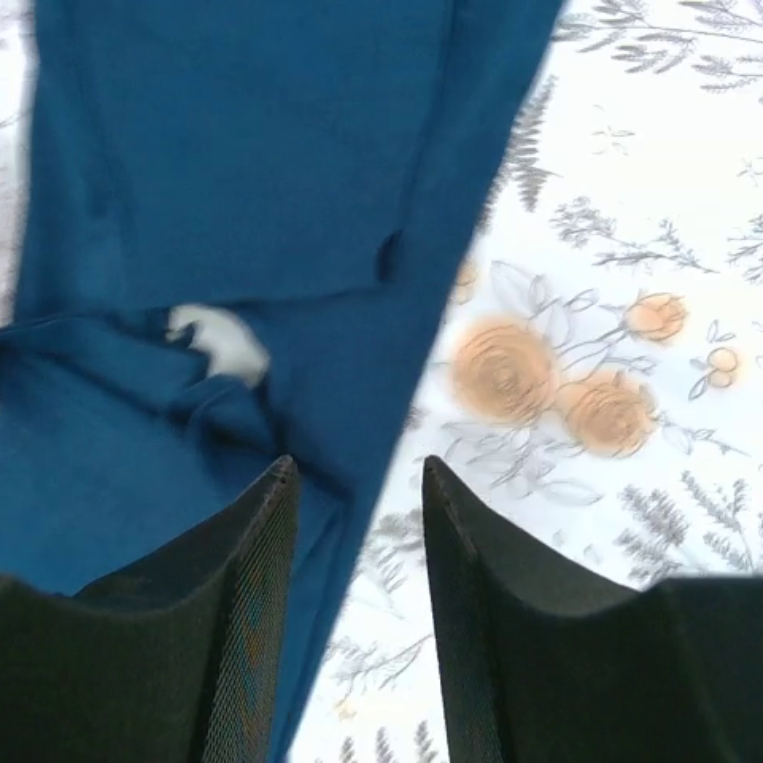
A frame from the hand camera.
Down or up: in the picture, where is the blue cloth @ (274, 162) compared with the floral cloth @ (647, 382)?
up

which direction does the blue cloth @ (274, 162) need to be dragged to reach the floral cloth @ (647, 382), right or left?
right

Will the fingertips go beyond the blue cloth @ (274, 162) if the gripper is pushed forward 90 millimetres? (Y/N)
N

